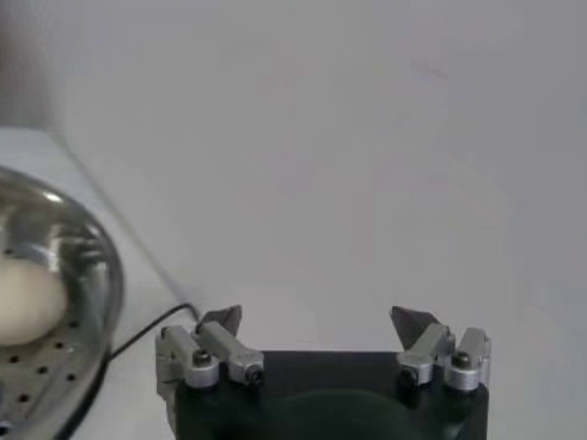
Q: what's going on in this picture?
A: a robot gripper is held open in front of a plain pale surface, with part of a metal container holding a rounded white item at the left edge.
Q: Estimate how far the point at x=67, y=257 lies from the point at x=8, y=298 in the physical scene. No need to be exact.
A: about 8 centimetres
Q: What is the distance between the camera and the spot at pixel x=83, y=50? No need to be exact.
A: about 73 centimetres
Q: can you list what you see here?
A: a two-fingered gripper, a metal container with holes, a rounded white object, a thin black cable and a plain pale surface.
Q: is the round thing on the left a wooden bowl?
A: no, it's shiny metal with holes in it.
